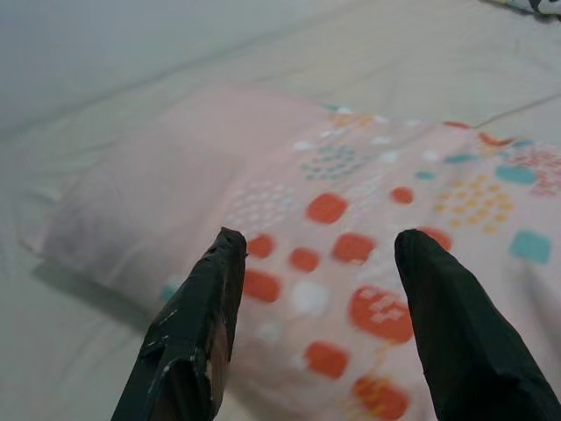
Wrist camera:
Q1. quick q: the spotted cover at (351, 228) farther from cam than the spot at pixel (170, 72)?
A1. No

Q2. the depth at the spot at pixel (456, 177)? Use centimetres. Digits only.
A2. 30.9

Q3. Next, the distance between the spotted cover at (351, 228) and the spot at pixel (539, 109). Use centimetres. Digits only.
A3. 50.4

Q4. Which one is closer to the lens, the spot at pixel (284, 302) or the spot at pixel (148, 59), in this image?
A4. spot at pixel (284, 302)

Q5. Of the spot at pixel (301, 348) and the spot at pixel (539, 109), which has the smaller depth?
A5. spot at pixel (301, 348)

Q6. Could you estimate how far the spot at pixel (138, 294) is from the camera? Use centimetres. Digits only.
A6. 36.3

